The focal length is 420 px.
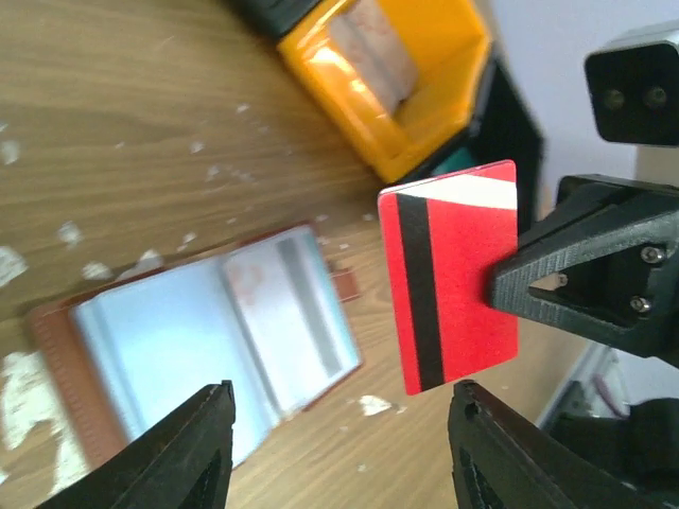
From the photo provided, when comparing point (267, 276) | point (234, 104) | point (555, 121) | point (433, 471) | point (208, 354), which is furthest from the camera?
point (555, 121)

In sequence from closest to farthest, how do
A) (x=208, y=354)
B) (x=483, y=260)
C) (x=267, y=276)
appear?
(x=483, y=260), (x=208, y=354), (x=267, y=276)

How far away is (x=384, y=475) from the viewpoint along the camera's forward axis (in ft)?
0.904

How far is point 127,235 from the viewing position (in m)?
0.193

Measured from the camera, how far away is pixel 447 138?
29.3cm

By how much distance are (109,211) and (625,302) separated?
8.92 inches

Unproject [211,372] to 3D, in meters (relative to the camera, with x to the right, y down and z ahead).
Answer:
(-0.060, 0.054, 0.197)

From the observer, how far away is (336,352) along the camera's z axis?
0.252 meters

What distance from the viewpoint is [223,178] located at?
236 mm

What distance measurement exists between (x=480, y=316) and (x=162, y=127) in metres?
0.182

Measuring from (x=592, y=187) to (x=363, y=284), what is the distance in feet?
0.518

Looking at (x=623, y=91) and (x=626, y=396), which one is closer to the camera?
(x=623, y=91)

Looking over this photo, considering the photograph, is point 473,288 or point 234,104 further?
point 234,104

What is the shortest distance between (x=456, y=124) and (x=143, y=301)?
22.9cm

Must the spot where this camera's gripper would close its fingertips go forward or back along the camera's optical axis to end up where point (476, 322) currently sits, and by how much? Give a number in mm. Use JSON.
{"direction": "forward", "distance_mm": 72}

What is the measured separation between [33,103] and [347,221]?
0.190 meters

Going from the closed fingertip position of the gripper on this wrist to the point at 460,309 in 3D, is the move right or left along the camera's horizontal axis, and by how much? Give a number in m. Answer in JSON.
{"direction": "right", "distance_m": 0.047}

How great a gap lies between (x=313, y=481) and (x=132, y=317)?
13.9 cm

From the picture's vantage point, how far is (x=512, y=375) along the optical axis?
0.433m

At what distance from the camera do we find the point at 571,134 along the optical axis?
643 millimetres

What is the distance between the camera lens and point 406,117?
342mm

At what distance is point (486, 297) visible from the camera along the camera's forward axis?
0.164 metres

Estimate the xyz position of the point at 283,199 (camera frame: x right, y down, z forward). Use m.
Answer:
(-0.034, -0.037, 0.265)

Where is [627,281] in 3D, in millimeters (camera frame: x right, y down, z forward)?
(117, 9, 166)

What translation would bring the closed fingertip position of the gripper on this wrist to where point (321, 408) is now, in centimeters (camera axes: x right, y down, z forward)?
(-1.0, 5.6, 15.6)

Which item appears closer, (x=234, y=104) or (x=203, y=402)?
(x=203, y=402)

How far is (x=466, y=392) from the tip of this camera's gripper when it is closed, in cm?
2.8
